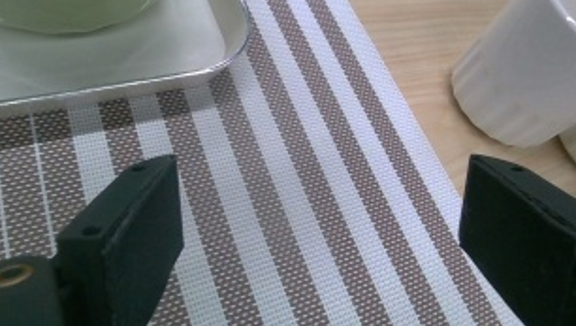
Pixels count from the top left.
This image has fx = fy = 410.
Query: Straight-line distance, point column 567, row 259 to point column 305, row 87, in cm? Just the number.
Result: 13.8
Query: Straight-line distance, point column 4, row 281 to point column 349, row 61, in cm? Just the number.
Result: 17.8
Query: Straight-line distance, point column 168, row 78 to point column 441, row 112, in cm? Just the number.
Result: 13.6
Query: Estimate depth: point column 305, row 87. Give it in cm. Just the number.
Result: 19.1
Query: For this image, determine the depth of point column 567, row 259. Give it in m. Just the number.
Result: 0.069
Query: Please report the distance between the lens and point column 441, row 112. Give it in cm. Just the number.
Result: 20.9
